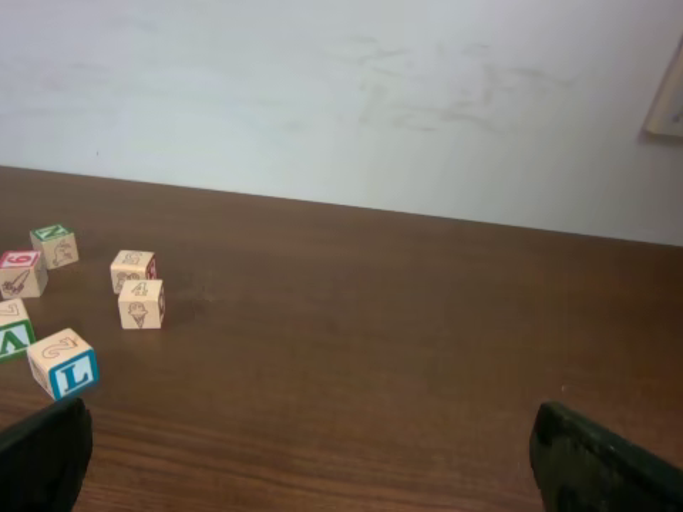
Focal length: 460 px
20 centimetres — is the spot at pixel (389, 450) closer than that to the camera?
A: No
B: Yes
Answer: A
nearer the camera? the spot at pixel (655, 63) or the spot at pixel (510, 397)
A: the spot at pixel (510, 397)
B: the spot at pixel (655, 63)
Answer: A
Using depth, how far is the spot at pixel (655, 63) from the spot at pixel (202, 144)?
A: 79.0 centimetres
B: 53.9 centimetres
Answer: B
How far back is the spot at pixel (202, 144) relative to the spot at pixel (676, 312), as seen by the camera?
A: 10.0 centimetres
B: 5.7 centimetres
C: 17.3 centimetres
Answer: A
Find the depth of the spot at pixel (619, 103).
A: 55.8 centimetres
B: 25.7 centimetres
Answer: A
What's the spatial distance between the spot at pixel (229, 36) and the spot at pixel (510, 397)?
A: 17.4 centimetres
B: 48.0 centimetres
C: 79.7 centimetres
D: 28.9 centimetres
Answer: B
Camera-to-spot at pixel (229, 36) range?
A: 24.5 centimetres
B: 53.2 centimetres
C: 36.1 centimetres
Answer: B
